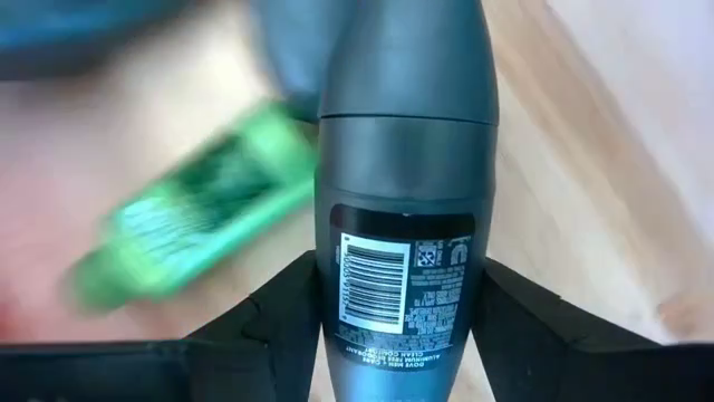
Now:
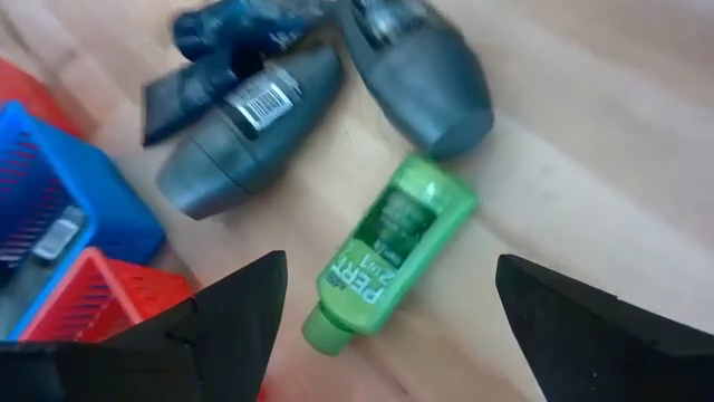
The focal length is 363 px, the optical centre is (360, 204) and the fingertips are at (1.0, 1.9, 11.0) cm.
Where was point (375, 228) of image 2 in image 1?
[201, 177]
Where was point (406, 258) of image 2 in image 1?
[226, 223]
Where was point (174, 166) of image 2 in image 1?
out of view
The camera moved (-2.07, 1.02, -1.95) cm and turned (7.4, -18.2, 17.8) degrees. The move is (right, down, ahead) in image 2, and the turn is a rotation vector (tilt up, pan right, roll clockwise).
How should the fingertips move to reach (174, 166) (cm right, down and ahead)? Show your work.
Match in image 1: out of view, so can't triangulate
Depth by eye ≈ 19.0 cm
Right of the camera = (x - centre x) × depth / focal length = (174 - 360) × 19.0 / 363 = -9.7 cm
Down from the camera = (y - centre y) × depth / focal length = (166 - 204) × 19.0 / 363 = -2.0 cm
Offset = (right, down, depth) - fingertips = (-9.7, -2.0, 19.0) - (1.0, 1.9, 11.0) = (-10.7, -3.9, 8.0) cm
Between the fingers? no
